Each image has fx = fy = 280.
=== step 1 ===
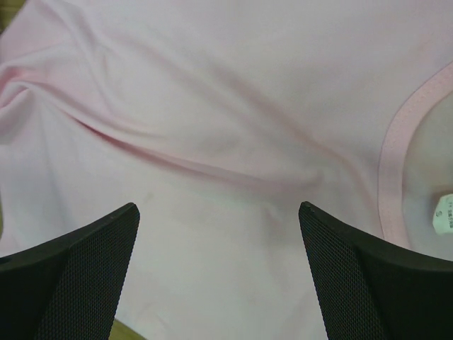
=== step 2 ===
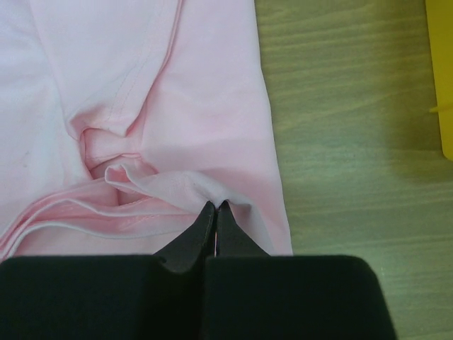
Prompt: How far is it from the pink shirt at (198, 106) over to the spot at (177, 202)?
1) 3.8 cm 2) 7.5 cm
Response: 2) 7.5 cm

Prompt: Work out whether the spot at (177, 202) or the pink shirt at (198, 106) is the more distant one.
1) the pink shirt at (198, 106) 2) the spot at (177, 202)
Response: 1) the pink shirt at (198, 106)

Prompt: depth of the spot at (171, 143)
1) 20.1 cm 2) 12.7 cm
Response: 1) 20.1 cm

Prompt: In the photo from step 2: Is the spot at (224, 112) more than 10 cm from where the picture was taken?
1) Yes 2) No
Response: 1) Yes

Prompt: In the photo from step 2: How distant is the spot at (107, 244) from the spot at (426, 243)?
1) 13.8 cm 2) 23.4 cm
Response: 2) 23.4 cm

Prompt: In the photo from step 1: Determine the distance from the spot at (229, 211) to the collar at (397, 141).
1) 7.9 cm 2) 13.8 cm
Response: 2) 13.8 cm

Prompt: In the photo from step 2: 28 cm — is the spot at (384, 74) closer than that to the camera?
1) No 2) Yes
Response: 2) Yes

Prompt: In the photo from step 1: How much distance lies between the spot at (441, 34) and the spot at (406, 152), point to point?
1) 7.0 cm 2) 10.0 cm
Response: 1) 7.0 cm

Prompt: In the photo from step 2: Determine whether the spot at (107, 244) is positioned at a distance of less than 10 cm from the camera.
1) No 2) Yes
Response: 1) No

